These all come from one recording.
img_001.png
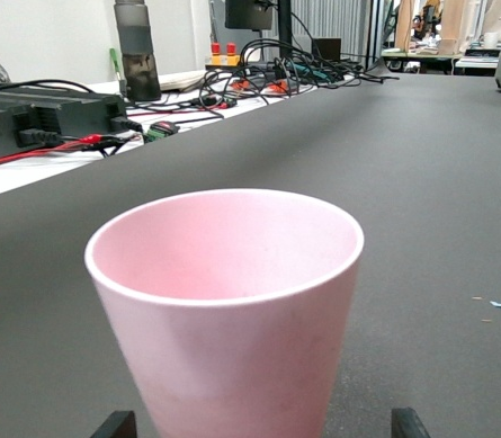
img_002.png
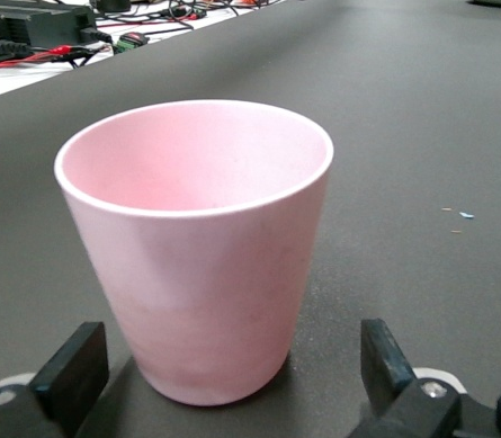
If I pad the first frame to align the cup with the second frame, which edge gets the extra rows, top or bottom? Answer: bottom
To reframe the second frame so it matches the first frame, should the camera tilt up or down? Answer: up
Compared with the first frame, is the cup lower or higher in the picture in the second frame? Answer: higher
